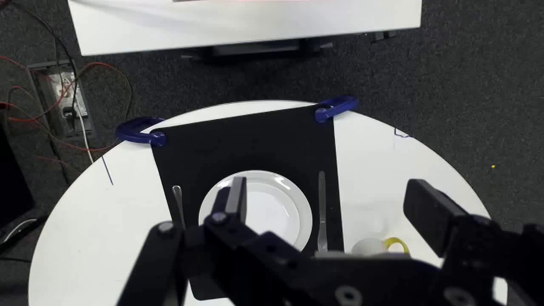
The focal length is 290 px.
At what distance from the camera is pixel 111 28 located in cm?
51.5

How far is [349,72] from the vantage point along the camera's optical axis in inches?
50.47

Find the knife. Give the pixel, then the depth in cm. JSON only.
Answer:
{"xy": [323, 233], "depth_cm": 65.7}

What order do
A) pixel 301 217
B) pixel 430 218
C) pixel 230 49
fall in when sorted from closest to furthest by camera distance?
pixel 430 218 → pixel 301 217 → pixel 230 49

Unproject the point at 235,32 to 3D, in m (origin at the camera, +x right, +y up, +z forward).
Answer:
(-0.058, 0.218, 0.525)

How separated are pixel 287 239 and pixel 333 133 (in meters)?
0.25

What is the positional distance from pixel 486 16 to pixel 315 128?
1157 mm

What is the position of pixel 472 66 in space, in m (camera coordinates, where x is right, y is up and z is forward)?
(0.897, 0.379, 1.273)

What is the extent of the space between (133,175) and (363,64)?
3.470 feet

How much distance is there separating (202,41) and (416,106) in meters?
1.12

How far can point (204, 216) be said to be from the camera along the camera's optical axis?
61.1cm

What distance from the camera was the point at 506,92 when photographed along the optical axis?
1304 millimetres

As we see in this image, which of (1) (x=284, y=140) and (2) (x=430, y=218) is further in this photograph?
(1) (x=284, y=140)

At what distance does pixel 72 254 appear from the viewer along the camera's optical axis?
0.66m

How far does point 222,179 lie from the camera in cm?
59.3

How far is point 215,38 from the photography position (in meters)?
0.53

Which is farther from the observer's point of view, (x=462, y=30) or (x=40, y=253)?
(x=462, y=30)

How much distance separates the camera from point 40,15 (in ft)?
4.07
